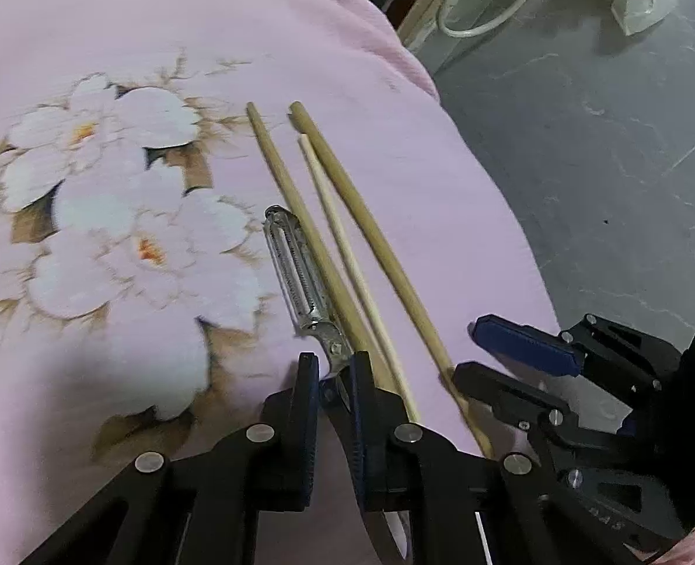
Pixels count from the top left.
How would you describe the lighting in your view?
Rather dim and uneven

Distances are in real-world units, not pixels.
Say how far the spot at <624, 272> is from the spot at <187, 462>. No need to be exact.
77 centimeters

What is the distance between the spot at <491, 311> and the spot at <220, 260>, measured point to point? No need to be exact.
15 centimeters

Check the photo: how much farther is the metal peeler at <298, 276> than the spot at <461, 476>? No need to be exact.
8 centimeters

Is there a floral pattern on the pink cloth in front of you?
Yes, the pink cloth has large pale flowers printed on it.

need distance the point at <483, 30> to the metal peeler at <298, 276>
No need to be exact.
86 centimeters

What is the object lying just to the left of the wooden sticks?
It is a metal peeler.

